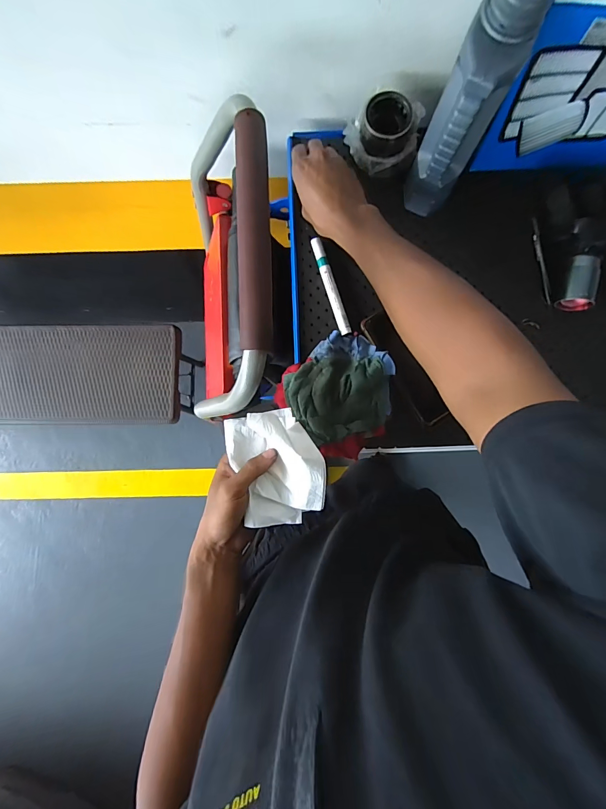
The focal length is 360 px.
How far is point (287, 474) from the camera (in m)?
0.391
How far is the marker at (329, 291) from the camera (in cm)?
49.9
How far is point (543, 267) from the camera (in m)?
0.495
